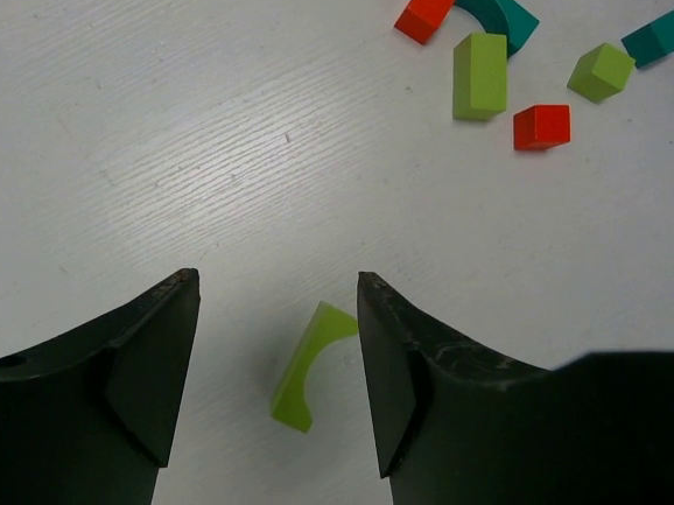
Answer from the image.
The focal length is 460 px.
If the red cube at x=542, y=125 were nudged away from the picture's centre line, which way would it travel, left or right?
right

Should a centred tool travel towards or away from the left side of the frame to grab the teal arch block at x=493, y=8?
away from

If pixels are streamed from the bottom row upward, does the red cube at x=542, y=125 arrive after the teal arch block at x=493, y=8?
no

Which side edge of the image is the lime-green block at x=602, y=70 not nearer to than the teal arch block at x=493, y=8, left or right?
left

